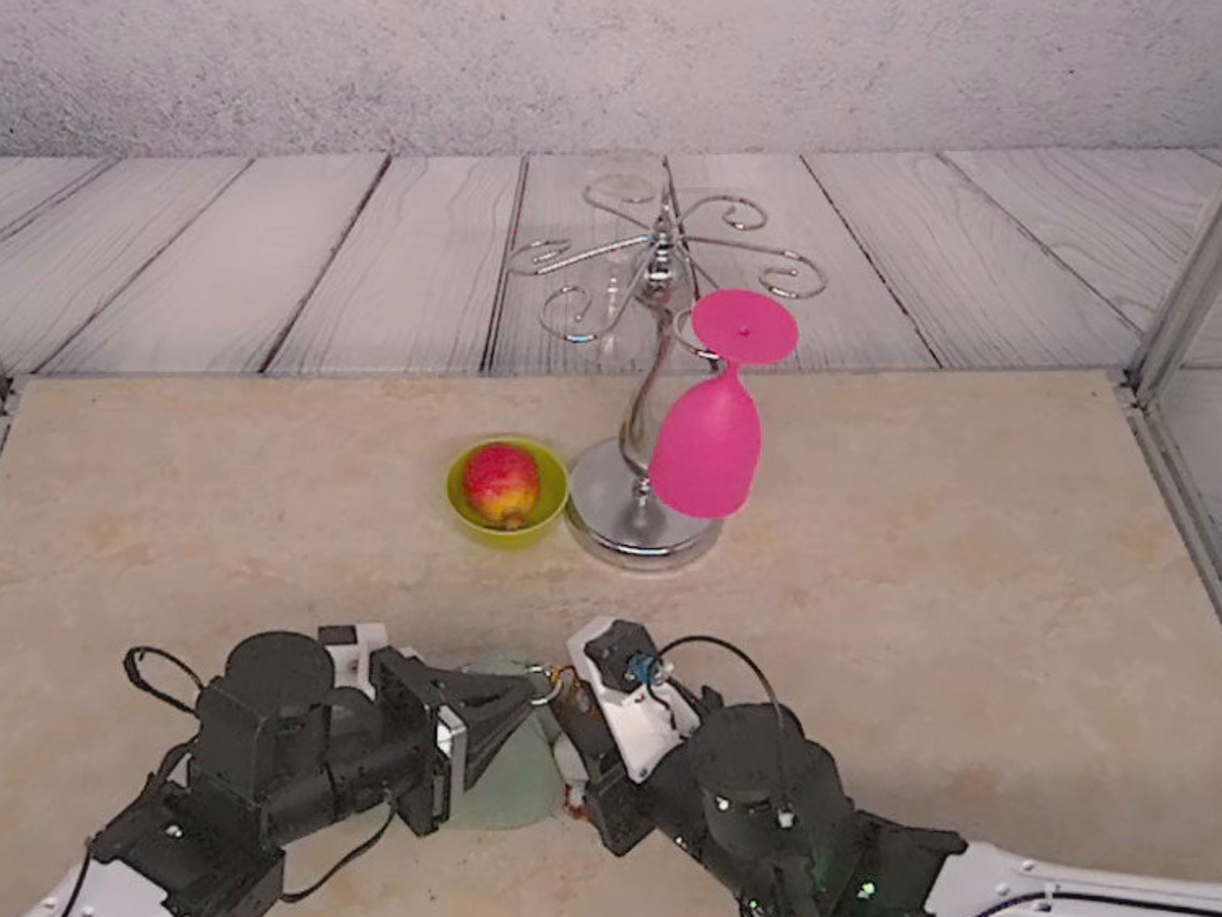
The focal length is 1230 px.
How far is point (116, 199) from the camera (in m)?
1.112
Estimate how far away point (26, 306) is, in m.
1.207
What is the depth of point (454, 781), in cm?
71.8
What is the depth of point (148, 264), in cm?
117.0
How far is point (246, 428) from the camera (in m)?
1.204
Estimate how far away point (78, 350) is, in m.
1.255
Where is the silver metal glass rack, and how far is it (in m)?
(658, 241), 0.906 m
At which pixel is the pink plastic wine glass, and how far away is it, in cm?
(709, 438), 91.1 cm
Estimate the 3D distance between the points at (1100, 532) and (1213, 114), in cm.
37.2
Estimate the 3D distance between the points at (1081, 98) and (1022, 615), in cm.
44.2
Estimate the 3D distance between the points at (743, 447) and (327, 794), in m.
0.425
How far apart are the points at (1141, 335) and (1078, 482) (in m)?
0.192
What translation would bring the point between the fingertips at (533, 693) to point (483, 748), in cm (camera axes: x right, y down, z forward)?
-3.1, 2.5, -4.5
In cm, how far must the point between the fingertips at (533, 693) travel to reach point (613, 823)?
9.9
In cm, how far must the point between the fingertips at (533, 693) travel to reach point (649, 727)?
10.2
